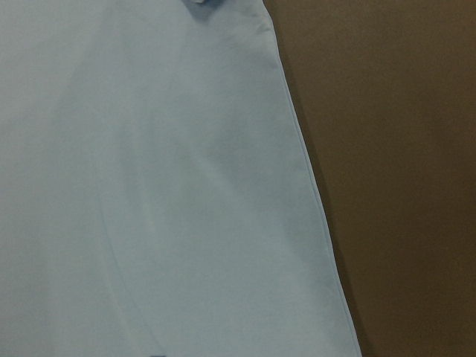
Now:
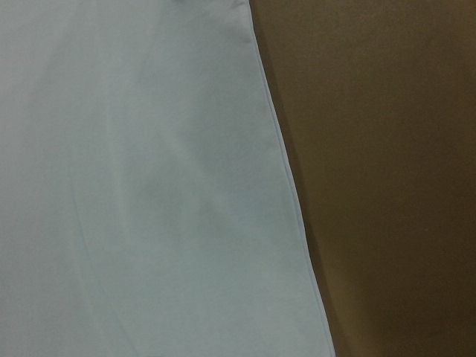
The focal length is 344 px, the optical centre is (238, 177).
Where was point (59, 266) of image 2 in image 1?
[89, 280]
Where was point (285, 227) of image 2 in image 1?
[314, 244]
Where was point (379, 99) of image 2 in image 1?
[401, 126]
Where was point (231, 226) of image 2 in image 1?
[261, 243]
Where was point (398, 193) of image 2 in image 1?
[419, 214]
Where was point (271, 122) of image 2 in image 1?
[297, 145]
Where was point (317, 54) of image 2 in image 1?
[341, 82]
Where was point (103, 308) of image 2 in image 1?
[136, 320]
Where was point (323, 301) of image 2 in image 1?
[350, 313]
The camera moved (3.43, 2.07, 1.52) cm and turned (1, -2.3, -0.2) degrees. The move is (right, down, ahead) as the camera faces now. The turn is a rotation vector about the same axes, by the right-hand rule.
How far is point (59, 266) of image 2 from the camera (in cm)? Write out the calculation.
In image 1: (89, 280)
Lens distortion: small
With the camera's turn undone = (89, 280) rotated by (-1, 2.3, 0.2) degrees = (104, 284)
Shift in x = 104 - 59 = 45 px
Pixels from centre = 104 - 238 = -134 px
Depth = (focal length · move right - pixels from centre · move ahead) / shift = (344 · 3.43 - (-134) · 1.52) / 45 = (1179.92 - (-203.68)) / 45 = 1383.6 / 45 = 30.7 cm
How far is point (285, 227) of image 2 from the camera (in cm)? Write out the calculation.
In image 1: (314, 244)
Lens distortion: small
With the camera's turn undone = (314, 244) rotated by (-1, 2.3, 0.2) degrees = (329, 251)
Shift in x = 329 - 285 = 44 px
Pixels from centre = 329 - 238 = 91 px
Depth = (focal length · move right - pixels from centre · move ahead) / shift = (344 · 3.43 - 91 · 1.52) / 44 = (1179.92 - 138.32) / 44 = 1041.6 / 44 = 23.7 cm
